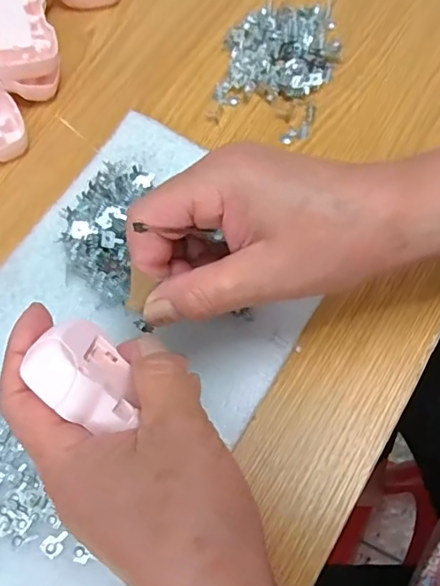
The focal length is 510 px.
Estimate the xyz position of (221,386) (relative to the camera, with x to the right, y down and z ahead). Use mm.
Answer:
(1, 54, 286)

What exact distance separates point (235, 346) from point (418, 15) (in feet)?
1.05

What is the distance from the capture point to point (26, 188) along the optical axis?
370 millimetres

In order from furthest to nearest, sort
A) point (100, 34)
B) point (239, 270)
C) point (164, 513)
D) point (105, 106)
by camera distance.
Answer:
point (100, 34), point (105, 106), point (239, 270), point (164, 513)

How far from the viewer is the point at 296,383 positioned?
290mm

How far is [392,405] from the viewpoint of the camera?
281 mm

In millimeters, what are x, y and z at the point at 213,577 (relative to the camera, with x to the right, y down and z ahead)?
(-2, 94, 157)

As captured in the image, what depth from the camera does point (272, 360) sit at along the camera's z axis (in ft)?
0.96

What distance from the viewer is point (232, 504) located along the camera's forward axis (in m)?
0.17

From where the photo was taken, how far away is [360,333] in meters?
0.31

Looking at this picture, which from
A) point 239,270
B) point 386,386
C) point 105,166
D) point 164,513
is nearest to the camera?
point 164,513

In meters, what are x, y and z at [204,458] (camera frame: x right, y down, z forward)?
(-0.006, 0.059, 0.175)

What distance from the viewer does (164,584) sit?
0.521 ft

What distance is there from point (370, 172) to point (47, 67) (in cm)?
27.5

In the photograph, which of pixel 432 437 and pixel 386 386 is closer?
pixel 386 386

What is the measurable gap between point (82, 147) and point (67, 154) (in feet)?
0.04

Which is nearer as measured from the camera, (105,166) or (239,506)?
(239,506)

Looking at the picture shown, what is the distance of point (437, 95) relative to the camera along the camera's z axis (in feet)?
1.30

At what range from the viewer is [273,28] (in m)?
0.42

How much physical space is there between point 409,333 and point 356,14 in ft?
0.90

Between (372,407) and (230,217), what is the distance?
14.0 centimetres

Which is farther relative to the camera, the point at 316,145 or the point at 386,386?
the point at 316,145

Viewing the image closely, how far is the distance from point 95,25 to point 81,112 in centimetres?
9.5
